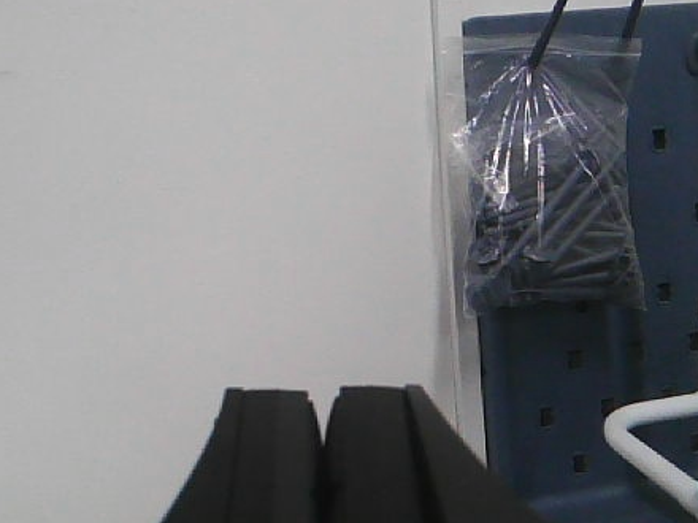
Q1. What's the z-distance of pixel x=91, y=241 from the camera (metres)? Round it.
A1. roughly 0.71 metres

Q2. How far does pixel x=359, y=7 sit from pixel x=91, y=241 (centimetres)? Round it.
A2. roughly 33 centimetres

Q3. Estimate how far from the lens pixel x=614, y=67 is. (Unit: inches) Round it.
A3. roughly 29 inches

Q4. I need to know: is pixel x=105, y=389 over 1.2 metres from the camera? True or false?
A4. false

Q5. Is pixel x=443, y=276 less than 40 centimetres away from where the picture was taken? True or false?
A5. false

